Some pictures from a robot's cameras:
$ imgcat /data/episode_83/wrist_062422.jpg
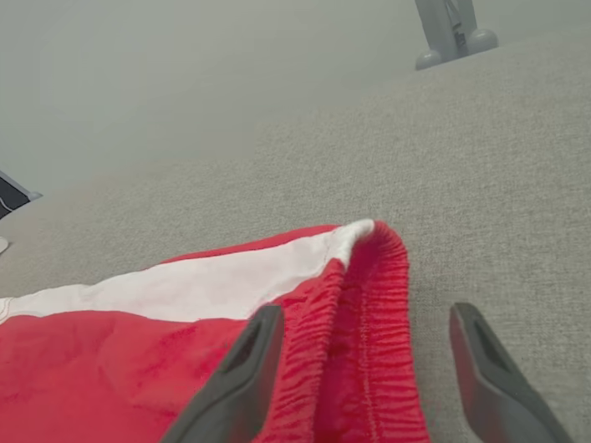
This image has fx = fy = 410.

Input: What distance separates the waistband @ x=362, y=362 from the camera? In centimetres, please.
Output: 12.8
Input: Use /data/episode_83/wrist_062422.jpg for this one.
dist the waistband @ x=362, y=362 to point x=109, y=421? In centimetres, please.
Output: 12.2
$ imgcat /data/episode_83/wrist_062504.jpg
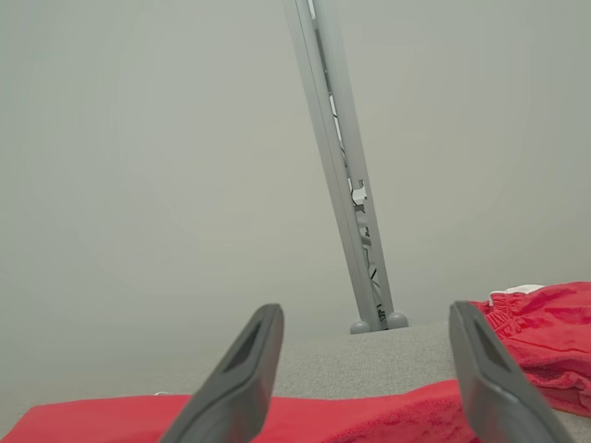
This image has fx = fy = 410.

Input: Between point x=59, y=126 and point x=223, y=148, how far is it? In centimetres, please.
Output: 29.8
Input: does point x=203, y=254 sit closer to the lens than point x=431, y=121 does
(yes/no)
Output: no
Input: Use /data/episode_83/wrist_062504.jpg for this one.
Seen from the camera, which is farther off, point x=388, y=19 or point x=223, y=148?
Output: point x=223, y=148
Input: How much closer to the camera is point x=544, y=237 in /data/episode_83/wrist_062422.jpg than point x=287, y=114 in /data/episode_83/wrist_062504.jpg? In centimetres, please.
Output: 54.9
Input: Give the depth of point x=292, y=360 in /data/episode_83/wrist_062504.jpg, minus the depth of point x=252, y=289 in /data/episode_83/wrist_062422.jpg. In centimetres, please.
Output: 26.5
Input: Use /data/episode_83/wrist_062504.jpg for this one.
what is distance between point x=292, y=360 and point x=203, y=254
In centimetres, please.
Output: 39.8
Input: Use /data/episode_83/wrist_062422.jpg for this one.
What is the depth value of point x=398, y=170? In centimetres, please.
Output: 23.7
